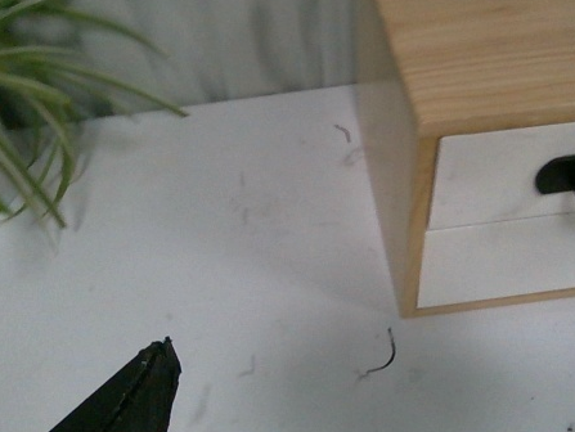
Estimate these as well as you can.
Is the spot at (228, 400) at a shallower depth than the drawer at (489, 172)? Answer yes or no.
no
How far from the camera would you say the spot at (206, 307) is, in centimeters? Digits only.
44.9
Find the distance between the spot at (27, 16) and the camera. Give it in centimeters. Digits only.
48.7
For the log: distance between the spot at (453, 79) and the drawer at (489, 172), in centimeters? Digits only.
5.5
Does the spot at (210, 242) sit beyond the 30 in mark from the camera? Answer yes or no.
no
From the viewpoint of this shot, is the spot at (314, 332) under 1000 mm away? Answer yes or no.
yes
